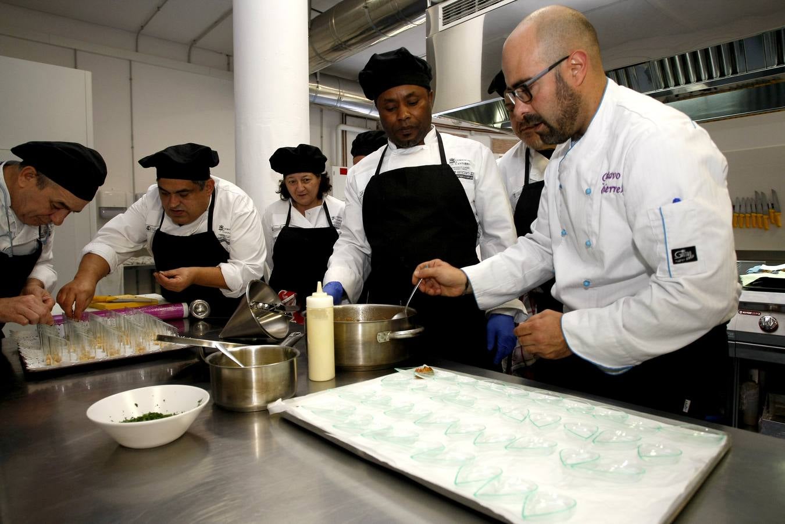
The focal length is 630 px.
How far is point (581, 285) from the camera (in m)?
1.512
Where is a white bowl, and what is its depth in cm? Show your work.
Pixel: (147, 404)
Edges: (87, 417), (206, 403)
Span in the image = sqrt((206 - 87)**2 + (417 - 403)**2) = 120 px
Real span ~ 22.6 cm
Distance = focal length * real span / span in the image = 630 * 22.6 / 120 = 118.7 cm
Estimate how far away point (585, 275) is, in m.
1.485
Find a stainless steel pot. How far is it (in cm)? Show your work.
Pixel: (373, 335)
Edges: (307, 319), (423, 329)
Span in the image = sqrt((423 - 307)**2 + (329 - 319)**2) = 116 px
Real span ~ 27.5 cm
Distance = focal length * real span / span in the image = 630 * 27.5 / 116 = 149.4 cm
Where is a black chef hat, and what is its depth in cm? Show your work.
Pixel: (66, 165)
Edges: (11, 148), (103, 180)
Span in the image = sqrt((103 - 11)**2 + (180 - 148)**2) = 97 px
Real span ~ 31.5 cm
Distance = focal length * real span / span in the image = 630 * 31.5 / 97 = 204.6 cm
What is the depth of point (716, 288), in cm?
126.0
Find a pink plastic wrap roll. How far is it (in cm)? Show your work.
Pixel: (148, 310)
Edges: (53, 317), (188, 310)
Span in the image = sqrt((188 - 53)**2 + (317 - 310)**2) = 135 px
Real span ~ 45.8 cm
Distance = focal length * real span / span in the image = 630 * 45.8 / 135 = 213.7 cm
